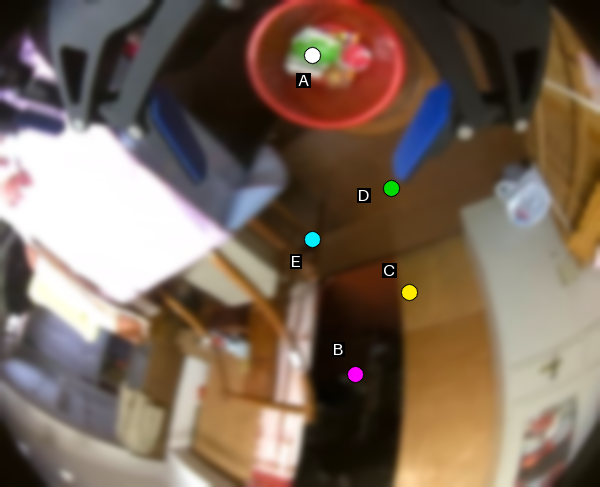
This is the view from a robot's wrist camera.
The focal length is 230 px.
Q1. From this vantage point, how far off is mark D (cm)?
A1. 103.6

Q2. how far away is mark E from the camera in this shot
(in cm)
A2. 95.7

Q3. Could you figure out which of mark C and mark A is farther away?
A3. mark C

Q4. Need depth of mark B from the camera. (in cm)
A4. 301.8

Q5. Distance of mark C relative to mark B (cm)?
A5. 232.2

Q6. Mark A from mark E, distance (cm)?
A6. 72.3

